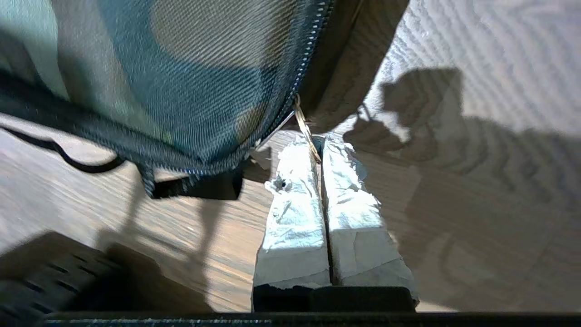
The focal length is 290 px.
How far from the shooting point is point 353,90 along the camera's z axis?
0.893ft

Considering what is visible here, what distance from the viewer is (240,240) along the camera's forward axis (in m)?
0.342

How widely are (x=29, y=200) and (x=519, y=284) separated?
609mm

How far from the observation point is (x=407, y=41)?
9.84 inches

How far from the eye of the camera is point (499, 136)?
255 mm

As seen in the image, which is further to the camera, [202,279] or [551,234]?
[202,279]

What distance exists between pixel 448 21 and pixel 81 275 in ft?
1.518

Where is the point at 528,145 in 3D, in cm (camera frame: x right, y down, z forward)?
(20.4, -1.8, 25.2)

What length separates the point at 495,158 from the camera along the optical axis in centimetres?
26.1

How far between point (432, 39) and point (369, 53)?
0.171 feet

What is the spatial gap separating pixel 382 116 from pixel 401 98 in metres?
0.022

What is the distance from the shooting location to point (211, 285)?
37.3 centimetres

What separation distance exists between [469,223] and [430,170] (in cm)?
6.5

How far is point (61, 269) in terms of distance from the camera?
34.6cm

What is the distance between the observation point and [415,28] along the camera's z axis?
246 mm

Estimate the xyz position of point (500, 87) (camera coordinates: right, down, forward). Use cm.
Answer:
(17.6, -6.6, 24.6)

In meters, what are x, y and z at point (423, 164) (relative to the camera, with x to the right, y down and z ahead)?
(0.123, -0.001, 0.277)

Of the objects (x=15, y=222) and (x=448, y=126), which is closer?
(x=448, y=126)

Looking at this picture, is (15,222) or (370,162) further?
(15,222)

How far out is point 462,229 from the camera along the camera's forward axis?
0.285 metres

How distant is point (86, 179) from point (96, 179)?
0.61 inches
